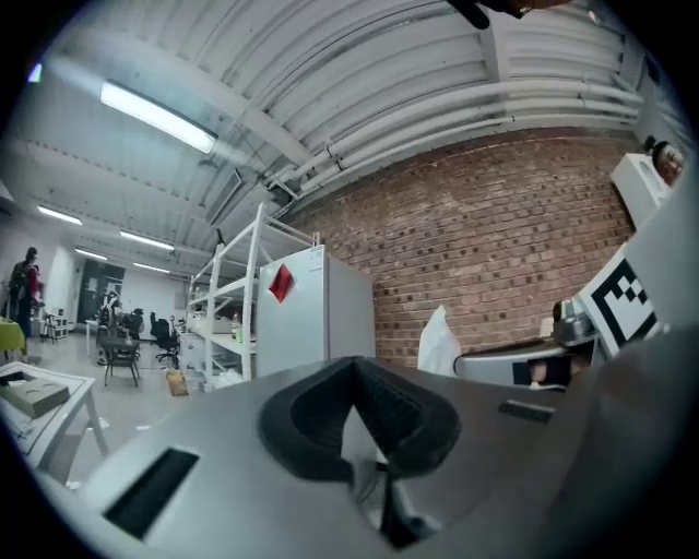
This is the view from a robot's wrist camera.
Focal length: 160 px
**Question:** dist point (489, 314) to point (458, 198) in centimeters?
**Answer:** 80.2

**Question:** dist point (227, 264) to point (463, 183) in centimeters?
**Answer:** 255.8

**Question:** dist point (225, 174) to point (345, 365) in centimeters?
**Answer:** 250.9

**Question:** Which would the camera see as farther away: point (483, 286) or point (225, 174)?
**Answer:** point (225, 174)

